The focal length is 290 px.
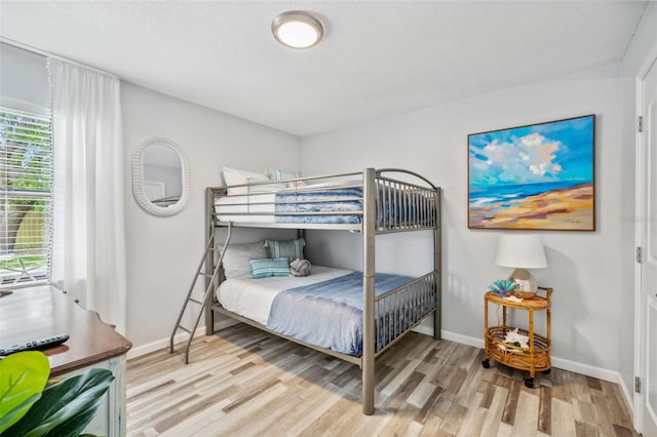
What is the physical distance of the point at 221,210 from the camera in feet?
9.89

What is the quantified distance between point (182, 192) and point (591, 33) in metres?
3.48

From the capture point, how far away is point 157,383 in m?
2.21

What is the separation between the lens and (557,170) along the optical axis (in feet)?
7.84

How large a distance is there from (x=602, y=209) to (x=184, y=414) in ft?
11.0

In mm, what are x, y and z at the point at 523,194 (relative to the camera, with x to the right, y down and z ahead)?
(1712, -212, 2553)

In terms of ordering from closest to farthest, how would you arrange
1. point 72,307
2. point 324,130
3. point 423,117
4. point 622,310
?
point 72,307, point 622,310, point 423,117, point 324,130

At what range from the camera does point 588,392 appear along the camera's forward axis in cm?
209

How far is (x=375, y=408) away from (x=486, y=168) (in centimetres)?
224

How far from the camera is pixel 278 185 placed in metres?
3.51

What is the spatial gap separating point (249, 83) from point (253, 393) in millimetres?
2506

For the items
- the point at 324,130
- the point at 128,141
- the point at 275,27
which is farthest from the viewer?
the point at 324,130

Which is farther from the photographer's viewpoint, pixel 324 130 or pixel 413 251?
pixel 324 130

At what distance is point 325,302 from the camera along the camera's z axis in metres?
2.21

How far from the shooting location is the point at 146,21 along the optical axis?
1.74 meters

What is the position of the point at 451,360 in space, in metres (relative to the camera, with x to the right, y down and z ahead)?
(1.08, 1.26, 2.56)

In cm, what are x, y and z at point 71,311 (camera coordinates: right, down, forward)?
(-122, 44, 137)

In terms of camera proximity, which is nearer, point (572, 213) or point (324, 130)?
point (572, 213)

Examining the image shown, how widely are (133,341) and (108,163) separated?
1.58 metres

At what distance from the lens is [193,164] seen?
3021 millimetres

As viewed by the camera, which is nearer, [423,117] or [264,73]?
[264,73]

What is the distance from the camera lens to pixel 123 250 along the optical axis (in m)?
2.46

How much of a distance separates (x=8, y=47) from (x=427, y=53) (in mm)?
2933
